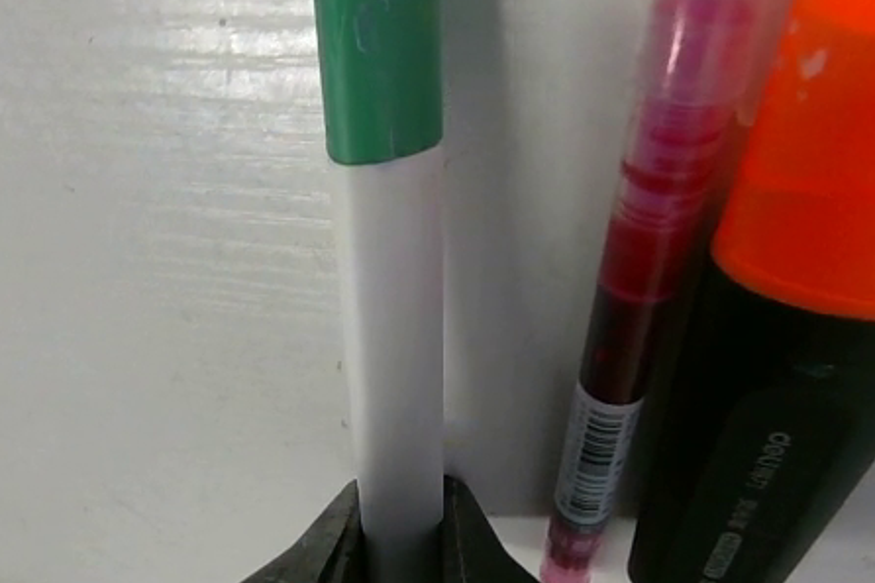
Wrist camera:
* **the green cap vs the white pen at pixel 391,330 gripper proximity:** the white pen
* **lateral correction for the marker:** right by 2 inches
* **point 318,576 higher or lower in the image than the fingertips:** lower
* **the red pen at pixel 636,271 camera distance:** 4 inches
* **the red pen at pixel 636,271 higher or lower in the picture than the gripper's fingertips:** higher
